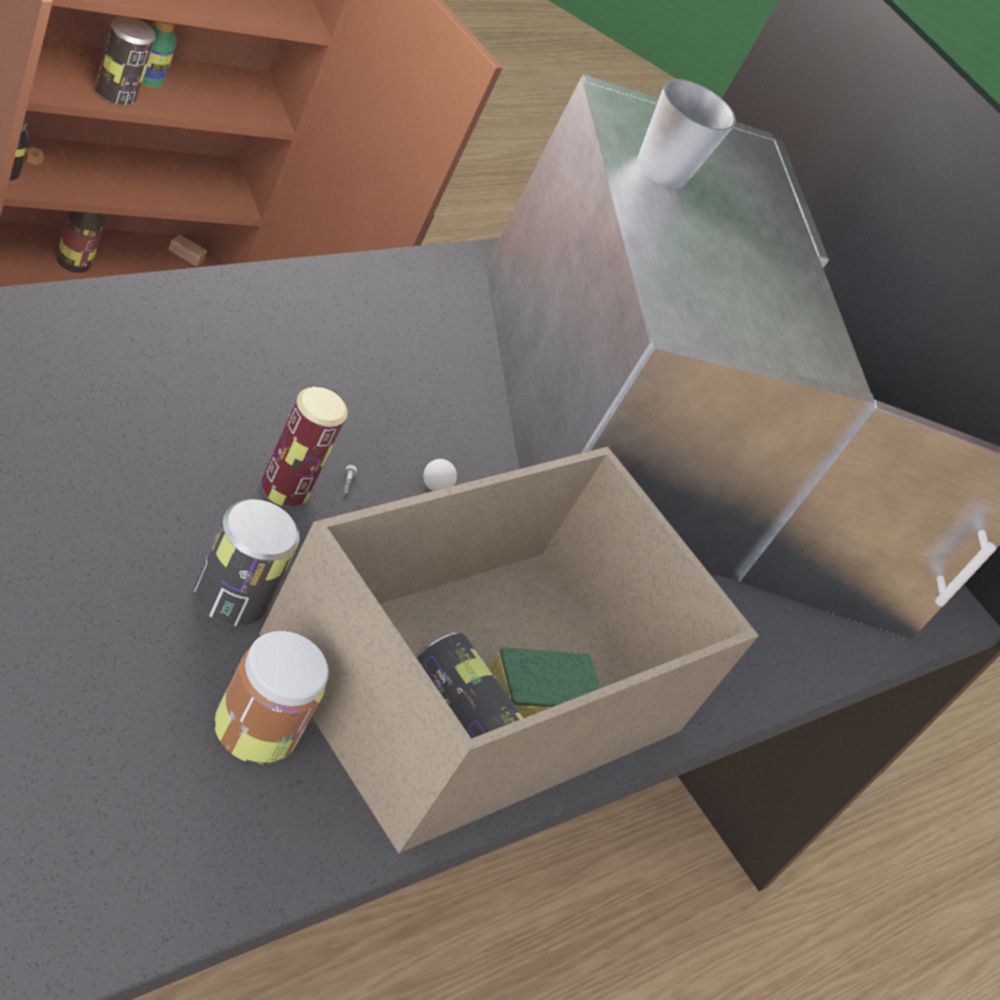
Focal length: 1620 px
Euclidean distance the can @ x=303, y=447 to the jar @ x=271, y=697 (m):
0.32
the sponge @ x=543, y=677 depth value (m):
1.62
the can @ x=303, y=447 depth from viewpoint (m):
1.64
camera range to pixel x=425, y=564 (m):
1.65
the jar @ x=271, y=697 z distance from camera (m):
1.40
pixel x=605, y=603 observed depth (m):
1.75
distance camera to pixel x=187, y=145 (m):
2.80
